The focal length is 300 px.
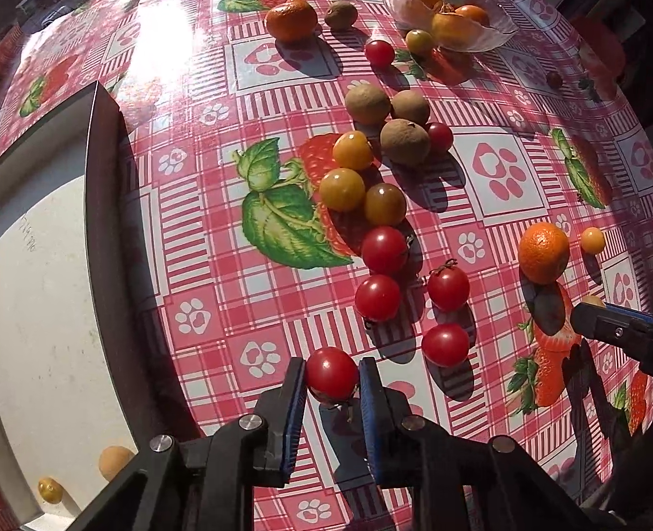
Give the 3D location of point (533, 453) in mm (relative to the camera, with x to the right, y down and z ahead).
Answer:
(151, 133, 143)

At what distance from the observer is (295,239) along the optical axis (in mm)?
158

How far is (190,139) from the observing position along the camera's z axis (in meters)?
0.166

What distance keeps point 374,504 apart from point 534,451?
0.125 m

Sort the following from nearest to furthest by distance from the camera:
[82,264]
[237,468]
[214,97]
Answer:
[237,468], [82,264], [214,97]

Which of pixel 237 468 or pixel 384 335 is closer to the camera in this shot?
pixel 237 468

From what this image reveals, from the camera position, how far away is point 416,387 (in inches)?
5.85

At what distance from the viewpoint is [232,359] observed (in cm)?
14.3

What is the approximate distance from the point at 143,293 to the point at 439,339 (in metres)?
0.162

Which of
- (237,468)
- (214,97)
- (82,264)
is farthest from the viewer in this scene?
(214,97)

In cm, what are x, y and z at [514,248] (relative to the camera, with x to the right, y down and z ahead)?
(12.5, -1.4, 17.0)

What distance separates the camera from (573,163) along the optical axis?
0.196 meters

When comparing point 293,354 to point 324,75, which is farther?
point 324,75

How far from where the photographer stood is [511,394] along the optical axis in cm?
15.1

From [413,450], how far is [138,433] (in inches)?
4.75

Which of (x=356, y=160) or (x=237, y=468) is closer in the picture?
(x=237, y=468)

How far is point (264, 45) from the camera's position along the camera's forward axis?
0.188 m

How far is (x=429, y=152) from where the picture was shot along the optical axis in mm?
166

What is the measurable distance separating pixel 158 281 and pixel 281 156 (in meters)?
0.101

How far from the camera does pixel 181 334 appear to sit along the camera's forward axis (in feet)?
0.470

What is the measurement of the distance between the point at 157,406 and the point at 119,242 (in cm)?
9.8

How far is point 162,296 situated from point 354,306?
10.6cm

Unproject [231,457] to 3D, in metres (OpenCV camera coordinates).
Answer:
(-0.024, 0.047, 0.060)
